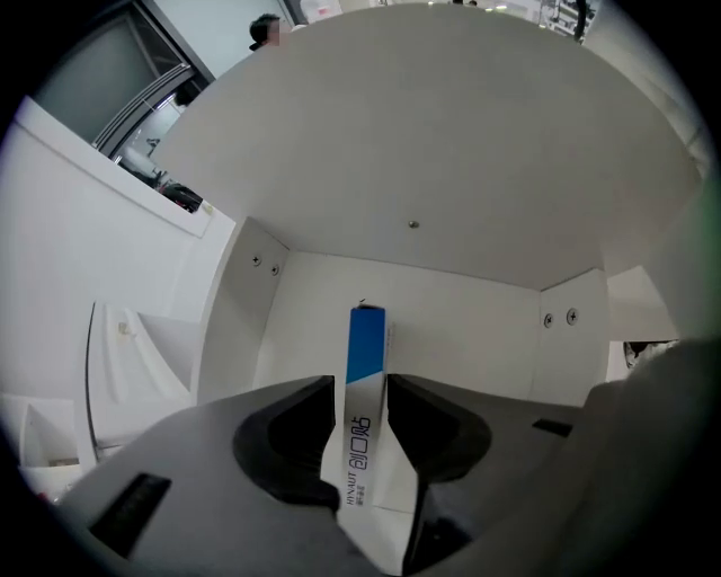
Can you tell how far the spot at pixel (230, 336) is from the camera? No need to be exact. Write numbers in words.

fifteen centimetres

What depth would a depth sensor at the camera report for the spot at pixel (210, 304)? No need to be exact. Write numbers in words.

thirteen centimetres

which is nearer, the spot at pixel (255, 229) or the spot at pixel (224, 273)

the spot at pixel (224, 273)

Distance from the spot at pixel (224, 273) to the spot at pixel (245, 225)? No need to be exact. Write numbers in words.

five centimetres

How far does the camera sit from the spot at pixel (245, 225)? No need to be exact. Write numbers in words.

fifteen centimetres

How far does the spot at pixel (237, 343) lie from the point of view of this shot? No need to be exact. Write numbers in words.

sixteen centimetres

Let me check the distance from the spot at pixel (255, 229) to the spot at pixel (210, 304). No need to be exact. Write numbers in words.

nine centimetres

